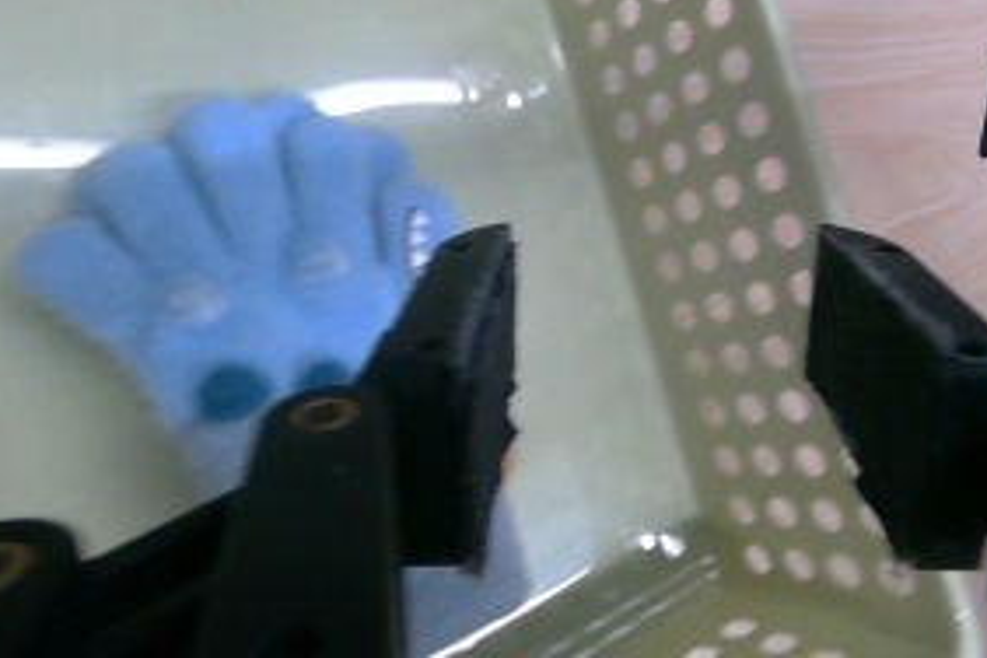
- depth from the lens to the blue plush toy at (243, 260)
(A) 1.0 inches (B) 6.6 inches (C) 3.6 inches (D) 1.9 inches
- B
